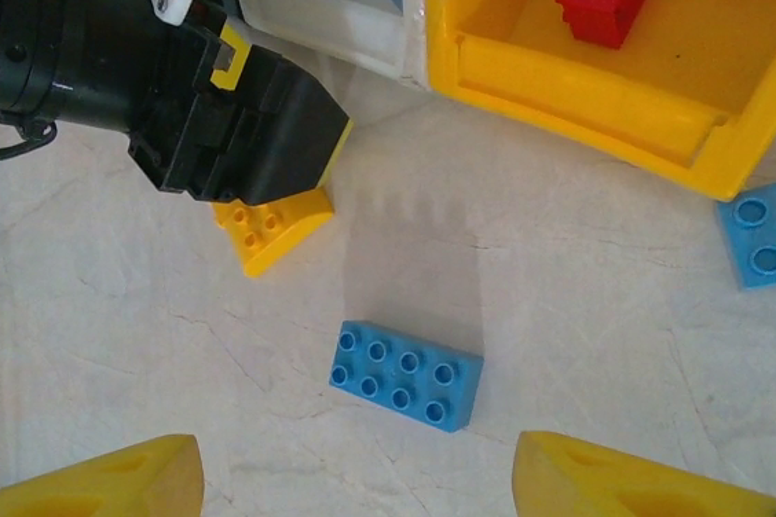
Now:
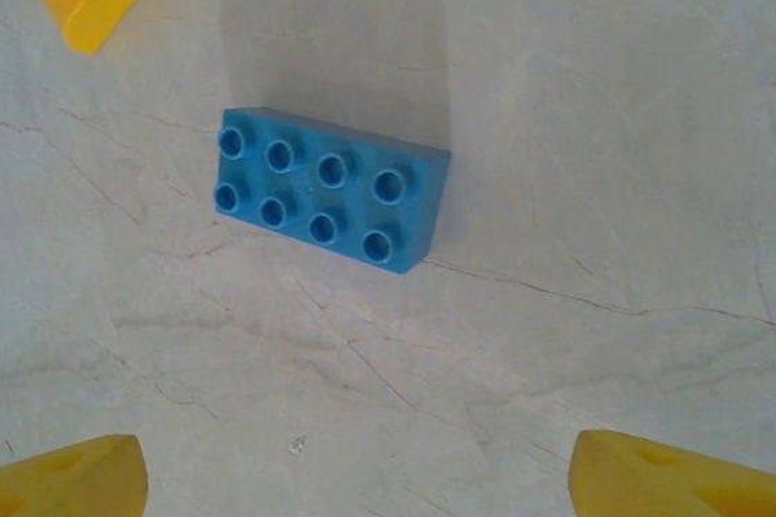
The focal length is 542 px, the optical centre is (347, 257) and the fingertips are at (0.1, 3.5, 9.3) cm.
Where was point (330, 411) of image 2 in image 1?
out of view
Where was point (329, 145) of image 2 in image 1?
[408, 346]
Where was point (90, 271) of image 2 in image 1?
[219, 426]
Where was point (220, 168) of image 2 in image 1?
[337, 356]
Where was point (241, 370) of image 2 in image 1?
[326, 510]
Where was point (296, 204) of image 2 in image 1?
[384, 382]
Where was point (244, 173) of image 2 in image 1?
[352, 361]
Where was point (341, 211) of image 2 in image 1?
[413, 388]
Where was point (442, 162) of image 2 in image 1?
[477, 362]
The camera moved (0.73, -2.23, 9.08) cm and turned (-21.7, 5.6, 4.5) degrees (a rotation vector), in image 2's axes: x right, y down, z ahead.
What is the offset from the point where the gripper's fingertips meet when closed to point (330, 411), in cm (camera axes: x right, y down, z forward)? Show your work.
In image 1: out of view, so can't triangulate
Estimated depth ≈ 19.1 cm
Right of the camera = (x - centre x) × depth / focal length = (330 - 347) × 19.1 / 542 = -0.6 cm
Down from the camera = (y - centre y) × depth / focal length = (411 - 257) × 19.1 / 542 = 5.4 cm
From the fingertips = (right, down, depth) - fingertips = (-0.6, 5.4, 19.1) - (0.1, 3.5, 9.3) = (-0.7, 1.9, 9.8) cm
If I closed now, would that point be between the fingertips? no
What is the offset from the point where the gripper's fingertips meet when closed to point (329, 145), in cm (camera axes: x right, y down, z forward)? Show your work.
In image 1: (408, 346)
Lens distortion: small
With the camera's turn undone = (408, 346) rotated by (21.7, -5.6, -4.5) degrees = (353, 135)
Disparity in x = 353 - 329 = 24 px
Pixels from centre = 353 - 347 = 6 px
Depth = (focal length × move right - pixels from centre × move ahead) / disparity = (542 × 0.73 - 6 × 9.08) / 24 = (395.66 - 54.48) / 24 = 341.18 / 24 = 14.2 cm
Right of the camera = (x - centre x) × depth / focal length = (329 - 347) × 14.2 / 542 = -0.5 cm
Down from the camera = (y - centre y) × depth / focal length = (145 - 257) × 14.2 / 542 = -2.9 cm
From the fingertips = (right, down, depth) - fingertips = (-0.5, -2.9, 14.2) - (0.1, 3.5, 9.3) = (-0.6, -6.4, 4.9) cm
If I closed now, would that point be between the fingertips? no
